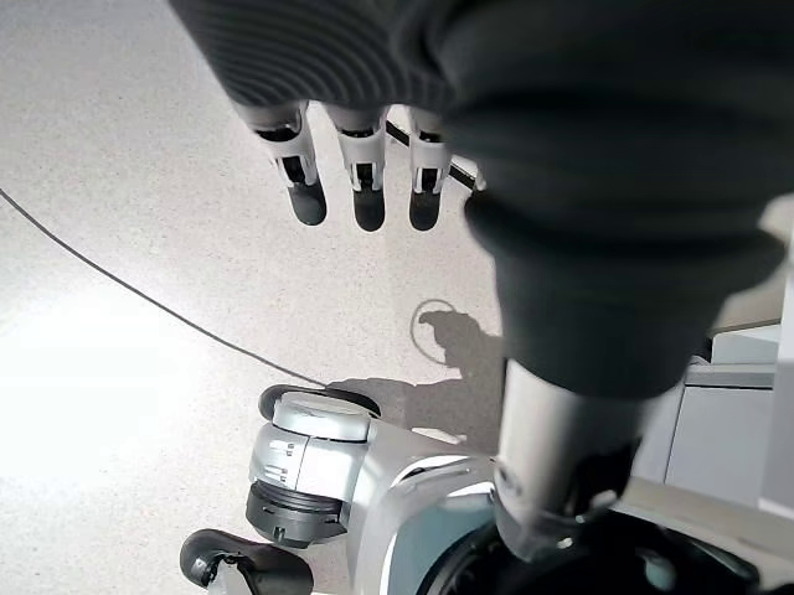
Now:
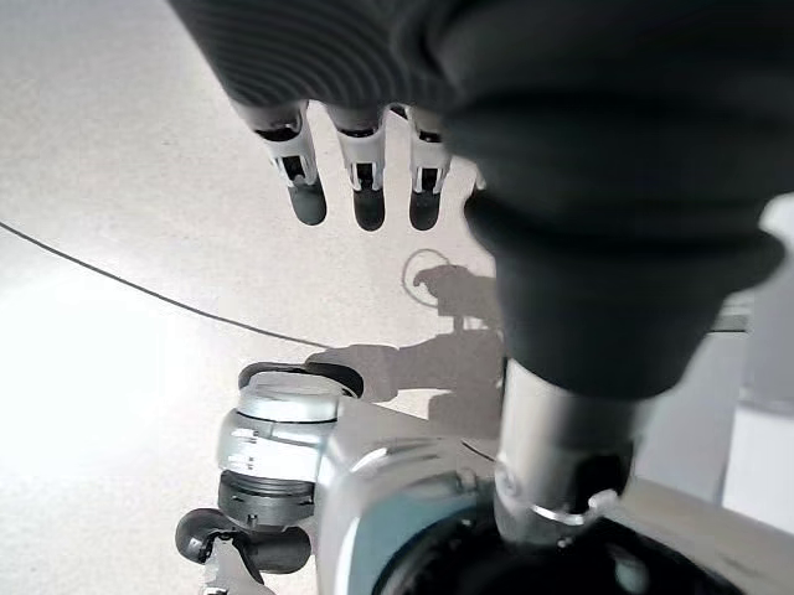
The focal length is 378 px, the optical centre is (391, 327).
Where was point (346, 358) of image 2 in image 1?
[365, 388]
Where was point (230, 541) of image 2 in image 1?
[234, 565]
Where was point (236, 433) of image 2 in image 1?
[272, 444]
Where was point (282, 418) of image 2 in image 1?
[316, 434]
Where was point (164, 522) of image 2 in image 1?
[172, 538]
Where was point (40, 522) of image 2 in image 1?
[51, 526]
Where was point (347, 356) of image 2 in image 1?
[366, 386]
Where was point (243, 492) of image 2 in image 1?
[273, 504]
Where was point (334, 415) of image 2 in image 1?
[364, 436]
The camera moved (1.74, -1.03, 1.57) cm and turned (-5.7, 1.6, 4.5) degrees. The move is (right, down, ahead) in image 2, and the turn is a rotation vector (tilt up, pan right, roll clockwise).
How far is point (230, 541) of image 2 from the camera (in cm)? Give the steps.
In image 1: (234, 565)
Lens distortion: small
Without the rotation = (234, 565) rotated by (5.7, -1.6, -4.5) degrees = (248, 529)
Parallax in x = 248 - 230 = 18 px
Pixels from centre = 248 - 391 = -143 px
Depth = (focal length · move right - pixels from centre · move ahead) / parallax = (378 · 1.74 - (-143) · 1.57) / 18 = (657.72 - (-224.51)) / 18 = 882.23 / 18 = 49.0 cm
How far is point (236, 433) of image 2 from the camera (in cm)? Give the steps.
In image 1: (272, 444)
Lens distortion: small
Without the rotation = (272, 444) rotated by (5.7, -1.6, -4.5) degrees = (272, 414)
Parallax in x = 272 - 236 = 36 px
Pixels from centre = 272 - 391 = -119 px
Depth = (focal length · move right - pixels from centre · move ahead) / parallax = (378 · 1.74 - (-119) · 1.57) / 36 = (657.72 - (-186.83)) / 36 = 844.55 / 36 = 23.5 cm
